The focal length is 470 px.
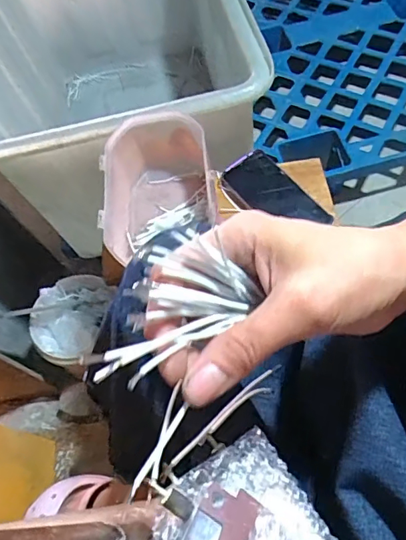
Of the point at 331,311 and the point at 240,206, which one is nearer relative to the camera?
the point at 331,311

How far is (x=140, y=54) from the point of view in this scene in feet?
4.08

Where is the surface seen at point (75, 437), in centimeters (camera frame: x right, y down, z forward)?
(-24.2, 32.1, 98.5)

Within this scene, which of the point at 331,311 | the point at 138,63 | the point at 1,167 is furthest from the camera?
the point at 138,63

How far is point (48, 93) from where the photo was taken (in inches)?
43.31

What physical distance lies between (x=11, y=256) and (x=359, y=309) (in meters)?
0.92

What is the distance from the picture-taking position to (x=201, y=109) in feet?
2.16

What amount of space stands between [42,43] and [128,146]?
672mm

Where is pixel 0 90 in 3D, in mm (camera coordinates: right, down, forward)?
(-346, -312, 840)

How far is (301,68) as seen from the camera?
3.978 feet

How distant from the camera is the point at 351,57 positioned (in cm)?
120.4

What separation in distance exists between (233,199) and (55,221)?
14.11 inches

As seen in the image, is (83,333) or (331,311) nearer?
(331,311)

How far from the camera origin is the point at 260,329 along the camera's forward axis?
206mm

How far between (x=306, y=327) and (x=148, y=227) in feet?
1.60

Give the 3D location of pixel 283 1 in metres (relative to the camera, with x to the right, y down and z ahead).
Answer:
(0.230, -0.765, 1.273)

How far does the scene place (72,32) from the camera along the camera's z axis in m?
1.17

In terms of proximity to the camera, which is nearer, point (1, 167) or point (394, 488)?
point (394, 488)

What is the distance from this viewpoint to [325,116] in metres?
1.10

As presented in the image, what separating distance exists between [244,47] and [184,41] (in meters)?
0.57

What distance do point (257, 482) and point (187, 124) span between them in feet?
1.64

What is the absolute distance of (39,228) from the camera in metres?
1.03

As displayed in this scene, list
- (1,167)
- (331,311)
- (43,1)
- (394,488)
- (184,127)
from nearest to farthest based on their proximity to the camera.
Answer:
(331,311) < (394,488) < (184,127) < (1,167) < (43,1)
